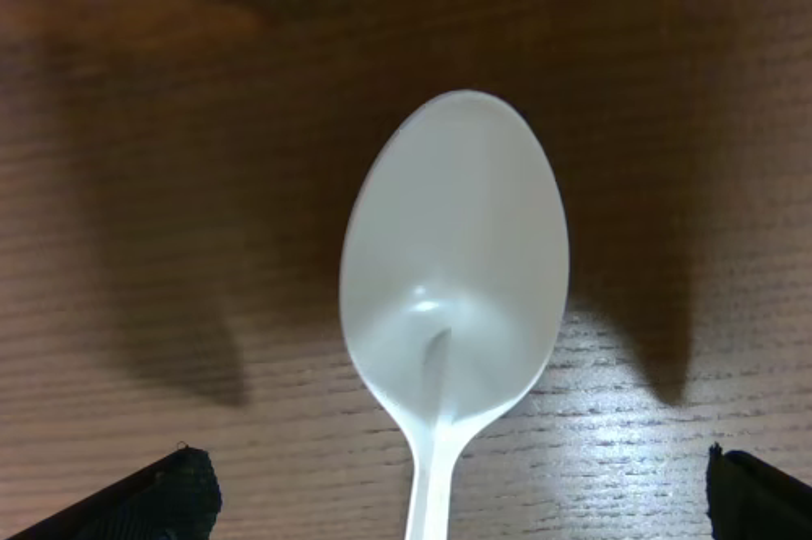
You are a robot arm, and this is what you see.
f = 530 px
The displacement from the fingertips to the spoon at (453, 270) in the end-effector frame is 0.1 centimeters right, 3.5 centimeters up and 1.4 centimeters forward.
